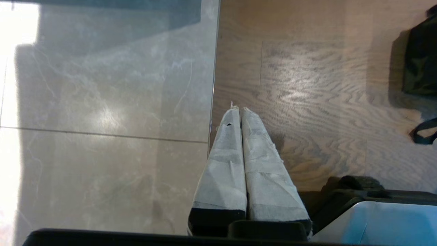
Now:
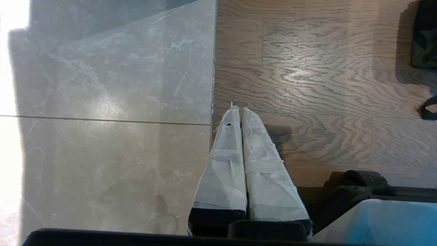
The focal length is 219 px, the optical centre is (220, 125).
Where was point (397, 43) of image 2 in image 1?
[390, 69]
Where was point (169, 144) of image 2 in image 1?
[167, 160]
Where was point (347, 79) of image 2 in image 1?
[342, 102]
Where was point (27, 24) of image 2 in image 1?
[34, 40]
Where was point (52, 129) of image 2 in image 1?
[52, 142]
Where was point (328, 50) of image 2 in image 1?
[323, 74]
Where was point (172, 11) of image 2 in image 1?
[174, 31]
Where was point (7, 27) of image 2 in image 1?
[15, 42]
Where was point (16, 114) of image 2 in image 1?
[17, 126]
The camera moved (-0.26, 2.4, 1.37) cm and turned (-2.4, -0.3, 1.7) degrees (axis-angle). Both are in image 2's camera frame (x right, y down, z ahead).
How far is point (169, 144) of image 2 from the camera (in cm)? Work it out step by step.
In image 1: (167, 160)
Lens distortion: small
With the camera's turn undone = (167, 160) rotated by (2.4, 0.3, -1.7) degrees = (169, 152)
Shift in y = 152 - 144 = 8 px, too small to triangulate
Estimated depth: about 60.1 cm
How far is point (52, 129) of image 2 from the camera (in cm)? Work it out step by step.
In image 1: (52, 142)
Lens distortion: small
With the camera's turn undone = (52, 142) rotated by (2.4, 0.3, -1.7) degrees = (55, 138)
Shift in y = 138 - 129 = 9 px, too small to triangulate
Estimated depth: about 61.5 cm
